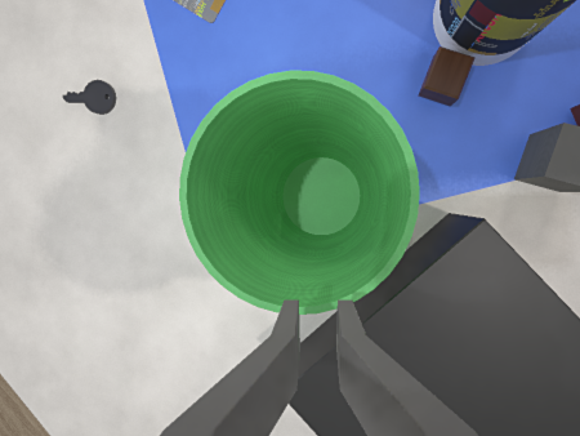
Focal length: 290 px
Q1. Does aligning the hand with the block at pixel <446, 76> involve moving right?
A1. Yes.

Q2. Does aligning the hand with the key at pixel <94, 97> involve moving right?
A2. No.

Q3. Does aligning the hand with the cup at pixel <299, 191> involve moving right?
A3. No.

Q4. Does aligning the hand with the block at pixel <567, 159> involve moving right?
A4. Yes.

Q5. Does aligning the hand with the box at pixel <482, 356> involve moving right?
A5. Yes.

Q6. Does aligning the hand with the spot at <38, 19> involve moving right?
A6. No.

